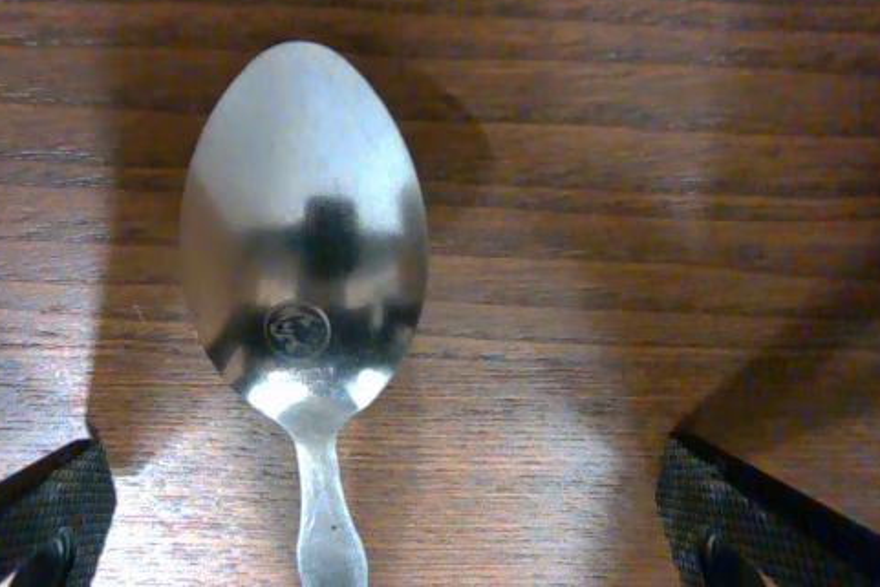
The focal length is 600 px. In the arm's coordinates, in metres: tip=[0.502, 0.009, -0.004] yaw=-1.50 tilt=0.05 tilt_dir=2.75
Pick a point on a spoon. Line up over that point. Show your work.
Spoon: at (304, 227)
Where the gripper would land: (384, 454)
Error right in the image ≈ -0.009 m
Error up in the image ≈ 0.047 m
Image right, in the arm's axes = (cos(yaw), sin(yaw)) = (cos(-1.50), sin(-1.50)) = (0.071, -0.997)
Image up, in the arm's axes = (-sin(yaw), cos(yaw)) = (0.997, 0.071)
Move = error right · image right + error up · image up = -0.009 · (0.071, -0.997) + 0.047 · (0.997, 0.071) = (0.046, 0.012) m
Goal = tip + move = (0.502, 0.009) + (0.046, 0.012) = (0.548, 0.021) m
Length of the move = √(0.046² + 0.012²) = 0.048 m
Lined up before the move (within 0.02 m)? 0.048 ≥ 0.02, so no
